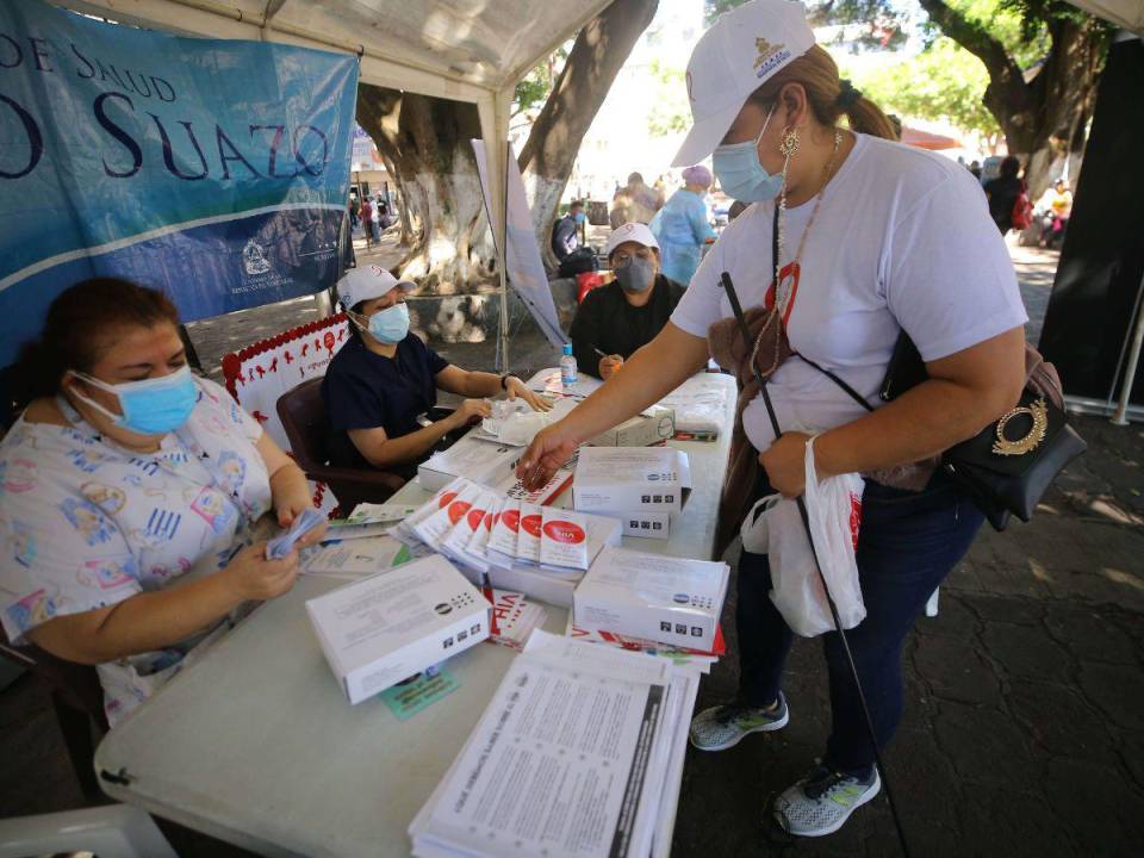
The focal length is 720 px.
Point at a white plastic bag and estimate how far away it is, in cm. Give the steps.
Position in the image: (829, 548)
Edges: (813, 441), (813, 636)
Span in the image = 636 - 441 = 195 px
True span: about 27.3 cm
Distance = focal length * true span / span in the image = 720 * 27.3 / 195 = 100.8 cm
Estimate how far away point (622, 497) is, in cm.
113.1
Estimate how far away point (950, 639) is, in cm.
175.5
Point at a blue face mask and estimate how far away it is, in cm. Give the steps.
Position in the image: (148, 402)
Edges: (73, 393), (196, 400)
Span in the image = sqrt((196 - 73)^2 + (400 - 393)^2) = 123 px
True span: about 17.3 cm
Distance = focal length * true span / span in the image = 720 * 17.3 / 123 = 101.3 cm
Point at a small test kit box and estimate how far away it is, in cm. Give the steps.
Position in the image: (397, 623)
Edges: (323, 650), (480, 595)
Span in the image = sqrt((480 - 323)^2 + (650 - 595)^2) = 166 px
True span: about 20.2 cm
Distance = focal length * true span / span in the image = 720 * 20.2 / 166 = 87.6 cm
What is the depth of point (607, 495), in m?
1.132
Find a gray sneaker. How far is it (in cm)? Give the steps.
Position in the image: (824, 801)
Edges: (775, 820), (881, 779)
Span in the image = sqrt((881 - 775)^2 + (820 - 779)^2) = 114 px
True span: about 19.8 cm
Distance = focal length * true span / span in the image = 720 * 19.8 / 114 = 125.1 cm
